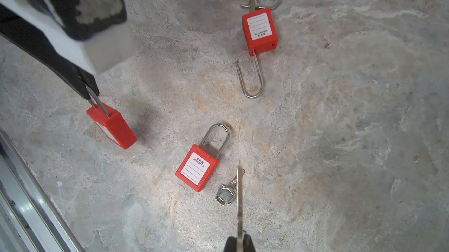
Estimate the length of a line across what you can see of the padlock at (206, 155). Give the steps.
Actual size ≈ 4.0 cm
Opposite edges: (192, 146), (218, 163)
Apparent size = sqrt((218 - 192)^2 + (163 - 146)^2) = 31 px
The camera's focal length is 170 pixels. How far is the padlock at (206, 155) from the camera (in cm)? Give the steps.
Distance from the camera = focal length * actual size / apparent size = 170 * 4.0 / 31 = 21.9 cm
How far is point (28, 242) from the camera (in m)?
0.256
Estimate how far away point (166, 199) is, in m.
0.245
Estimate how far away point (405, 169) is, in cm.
21.9
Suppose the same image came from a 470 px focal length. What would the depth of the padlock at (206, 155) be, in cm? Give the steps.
Distance from the camera = focal length * actual size / apparent size = 470 * 4.0 / 31 = 60.6 cm
